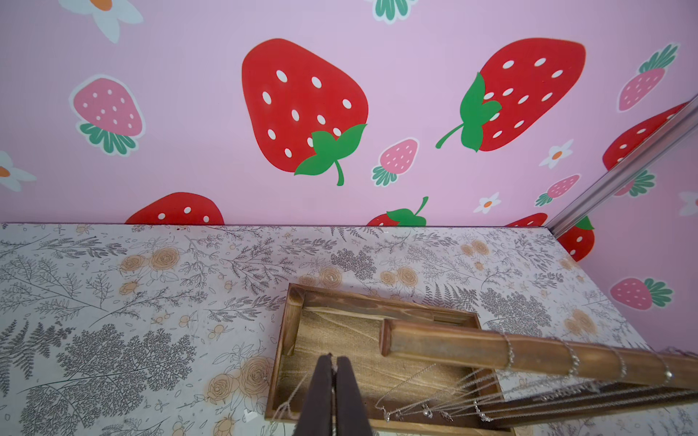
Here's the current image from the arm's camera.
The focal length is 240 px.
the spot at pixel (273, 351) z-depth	32.5 centimetres.
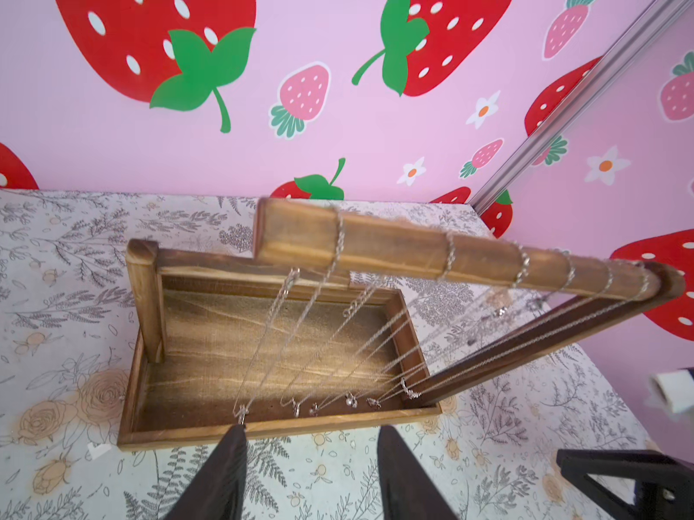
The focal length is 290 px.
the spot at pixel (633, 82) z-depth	54.5 centimetres.
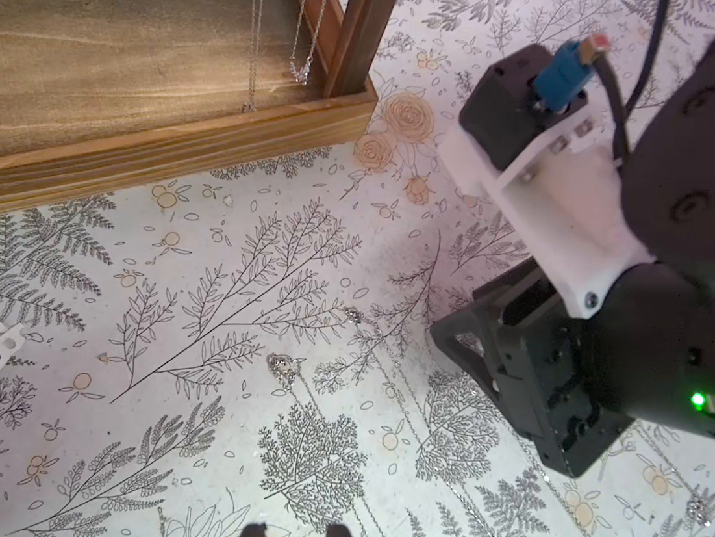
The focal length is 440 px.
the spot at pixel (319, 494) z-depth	22.2 centimetres.
